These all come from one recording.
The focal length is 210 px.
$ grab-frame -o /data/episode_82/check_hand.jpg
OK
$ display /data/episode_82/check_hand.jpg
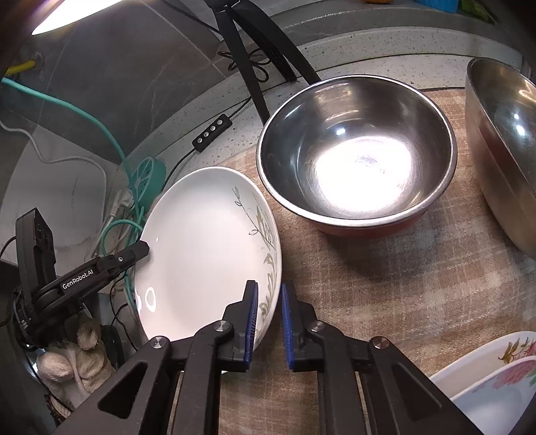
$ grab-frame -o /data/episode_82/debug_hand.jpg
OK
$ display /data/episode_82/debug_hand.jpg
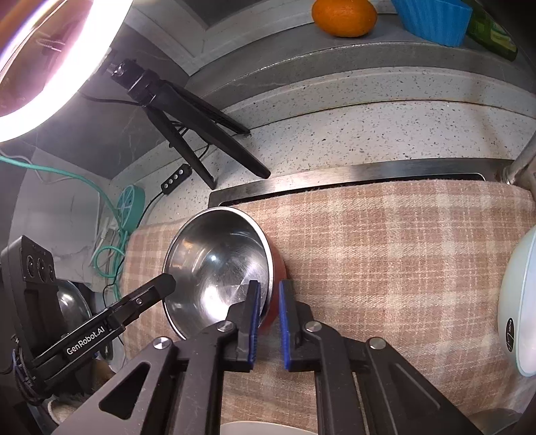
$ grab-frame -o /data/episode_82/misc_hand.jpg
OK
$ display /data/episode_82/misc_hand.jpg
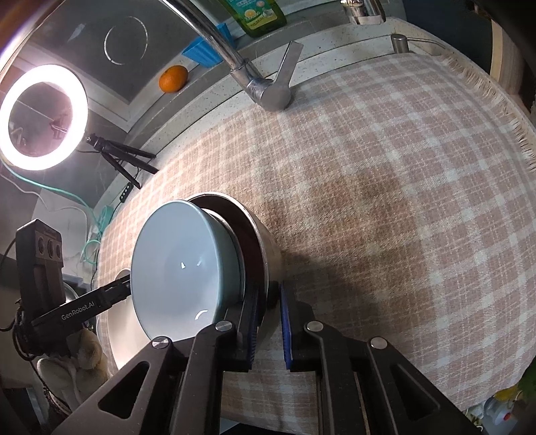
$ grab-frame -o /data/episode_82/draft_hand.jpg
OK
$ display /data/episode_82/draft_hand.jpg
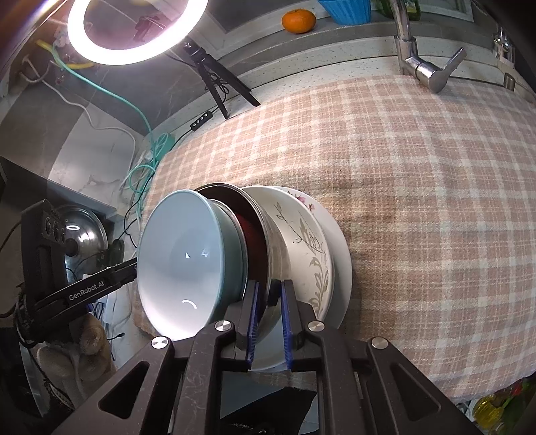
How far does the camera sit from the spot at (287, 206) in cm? Around 19.1 centimeters
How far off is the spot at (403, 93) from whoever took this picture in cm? Around 20.1 centimeters
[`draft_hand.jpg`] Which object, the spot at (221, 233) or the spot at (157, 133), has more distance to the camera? The spot at (157, 133)
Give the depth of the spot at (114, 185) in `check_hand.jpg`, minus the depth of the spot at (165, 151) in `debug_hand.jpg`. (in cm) 5.1 centimeters
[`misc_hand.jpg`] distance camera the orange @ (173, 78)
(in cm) Around 31.9 centimeters
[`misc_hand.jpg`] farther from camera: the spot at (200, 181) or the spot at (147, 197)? The spot at (147, 197)
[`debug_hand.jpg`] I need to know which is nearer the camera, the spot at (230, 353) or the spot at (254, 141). The spot at (230, 353)
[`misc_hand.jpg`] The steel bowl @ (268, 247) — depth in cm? Around 12.1 centimeters
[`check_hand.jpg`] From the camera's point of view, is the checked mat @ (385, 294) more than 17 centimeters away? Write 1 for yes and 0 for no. 0
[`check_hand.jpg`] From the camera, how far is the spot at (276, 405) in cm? Around 12.1 centimeters
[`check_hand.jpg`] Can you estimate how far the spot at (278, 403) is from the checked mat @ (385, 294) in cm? Around 11.6 centimeters
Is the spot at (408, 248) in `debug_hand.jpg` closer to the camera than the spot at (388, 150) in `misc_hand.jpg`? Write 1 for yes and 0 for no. 1
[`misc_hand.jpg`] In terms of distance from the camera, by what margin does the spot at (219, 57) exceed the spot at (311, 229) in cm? Around 11.2 centimeters
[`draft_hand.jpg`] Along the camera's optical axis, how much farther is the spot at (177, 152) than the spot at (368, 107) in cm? Around 21.2 centimeters
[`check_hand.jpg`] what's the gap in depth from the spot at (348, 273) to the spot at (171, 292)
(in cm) Around 6.6 centimeters
